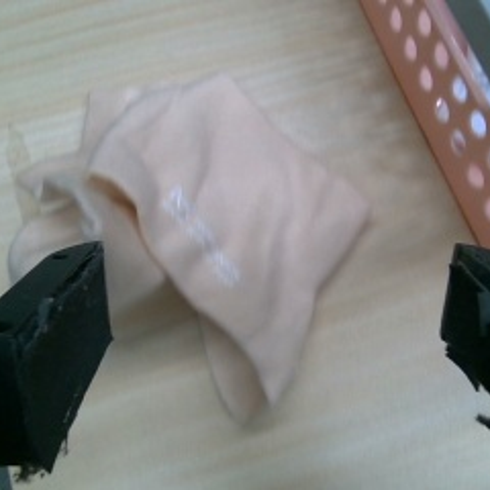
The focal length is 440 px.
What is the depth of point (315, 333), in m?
0.182
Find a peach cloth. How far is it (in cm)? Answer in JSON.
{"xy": [219, 215], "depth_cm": 17.2}
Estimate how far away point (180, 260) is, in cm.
16.1
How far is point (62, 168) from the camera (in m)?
0.191
